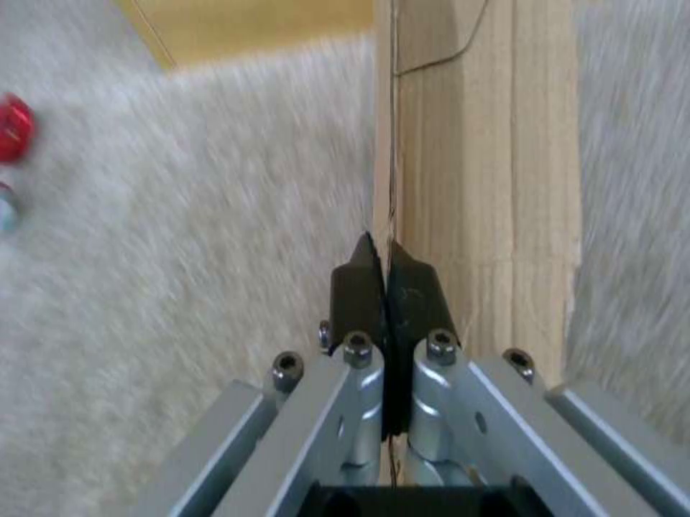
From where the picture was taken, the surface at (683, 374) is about 168 mm away.
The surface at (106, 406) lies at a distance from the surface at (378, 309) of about 229 mm.
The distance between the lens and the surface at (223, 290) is 246 mm.
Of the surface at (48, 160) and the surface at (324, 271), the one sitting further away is the surface at (48, 160).
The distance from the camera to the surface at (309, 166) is 264 mm.
